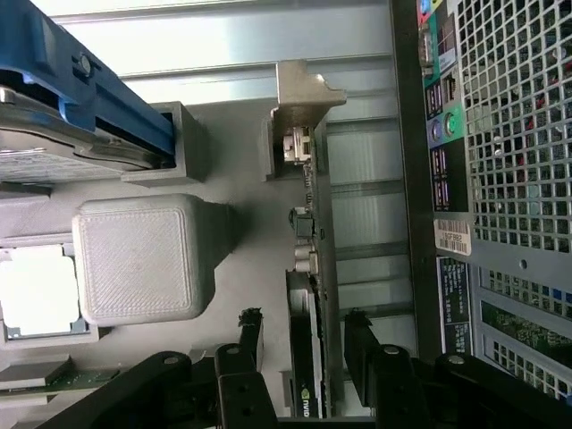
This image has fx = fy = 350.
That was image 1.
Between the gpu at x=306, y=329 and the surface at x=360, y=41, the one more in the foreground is the gpu at x=306, y=329.
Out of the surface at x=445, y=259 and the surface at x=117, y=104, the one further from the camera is the surface at x=445, y=259.
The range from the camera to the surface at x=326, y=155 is 21.8 cm.
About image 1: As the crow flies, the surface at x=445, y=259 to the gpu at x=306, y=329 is 11.0 cm.
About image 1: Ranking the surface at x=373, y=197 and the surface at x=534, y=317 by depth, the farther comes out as the surface at x=373, y=197.
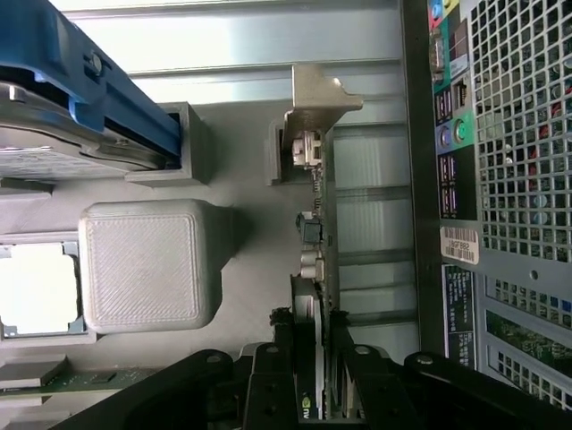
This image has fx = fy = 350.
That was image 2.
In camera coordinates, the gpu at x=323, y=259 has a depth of 14.4 cm.
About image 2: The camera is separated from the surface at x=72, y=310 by 19.6 cm.
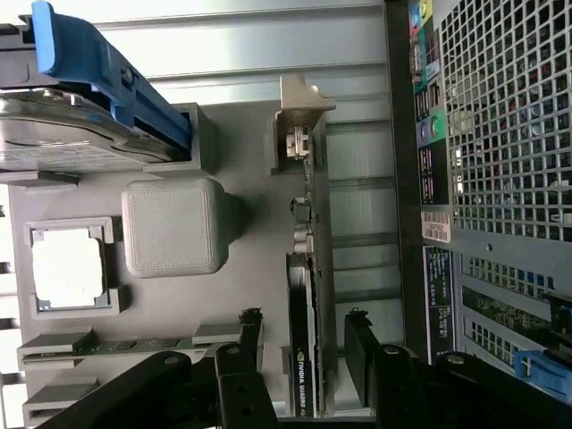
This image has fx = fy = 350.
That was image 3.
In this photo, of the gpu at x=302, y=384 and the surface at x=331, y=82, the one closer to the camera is the gpu at x=302, y=384.
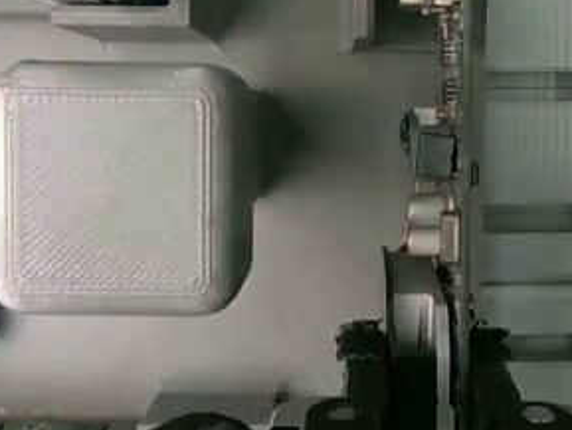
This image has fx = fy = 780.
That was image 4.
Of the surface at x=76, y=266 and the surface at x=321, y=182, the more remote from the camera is the surface at x=321, y=182.
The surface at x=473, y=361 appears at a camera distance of 14.0 cm.
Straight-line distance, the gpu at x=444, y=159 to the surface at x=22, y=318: 14.6 cm.
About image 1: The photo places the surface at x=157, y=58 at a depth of 21.7 cm.
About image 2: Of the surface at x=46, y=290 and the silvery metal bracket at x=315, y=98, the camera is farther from the surface at x=46, y=290.
